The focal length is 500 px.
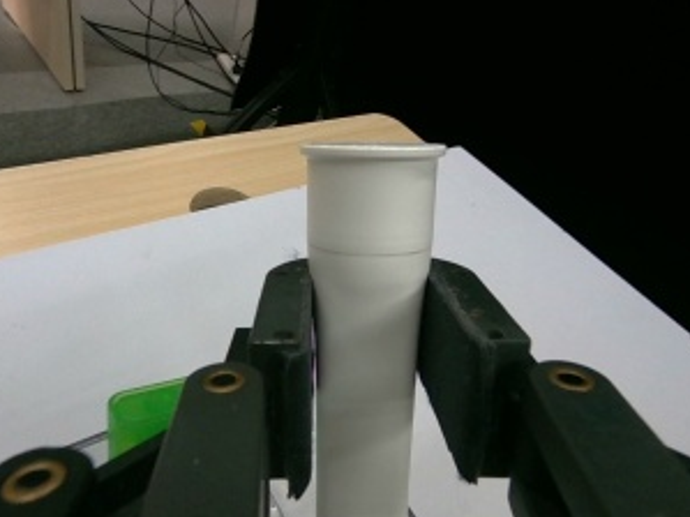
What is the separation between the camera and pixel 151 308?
10.20 inches

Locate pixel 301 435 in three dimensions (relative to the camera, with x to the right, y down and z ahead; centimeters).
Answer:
(-0.7, 2.7, 7.7)

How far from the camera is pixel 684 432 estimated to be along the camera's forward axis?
0.313m

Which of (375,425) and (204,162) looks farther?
(204,162)

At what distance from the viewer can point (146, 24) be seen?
1.751 metres

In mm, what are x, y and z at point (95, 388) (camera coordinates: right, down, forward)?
(-113, 59, 220)

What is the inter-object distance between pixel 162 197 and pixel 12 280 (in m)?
0.124

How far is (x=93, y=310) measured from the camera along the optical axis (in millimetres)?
247

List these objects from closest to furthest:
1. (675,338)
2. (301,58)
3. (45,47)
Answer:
(675,338)
(301,58)
(45,47)

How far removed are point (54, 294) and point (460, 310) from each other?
23.3cm

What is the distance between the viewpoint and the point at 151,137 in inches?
56.22

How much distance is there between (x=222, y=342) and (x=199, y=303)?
0.028 meters

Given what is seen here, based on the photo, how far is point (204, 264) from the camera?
292 millimetres

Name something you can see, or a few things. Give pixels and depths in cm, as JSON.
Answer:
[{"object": "white tube", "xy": [370, 324], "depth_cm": 9.5}]

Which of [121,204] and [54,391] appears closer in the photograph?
[54,391]

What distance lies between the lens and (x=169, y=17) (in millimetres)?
1775

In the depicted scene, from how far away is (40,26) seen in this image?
57.03 inches

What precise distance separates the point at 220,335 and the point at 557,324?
0.231 m
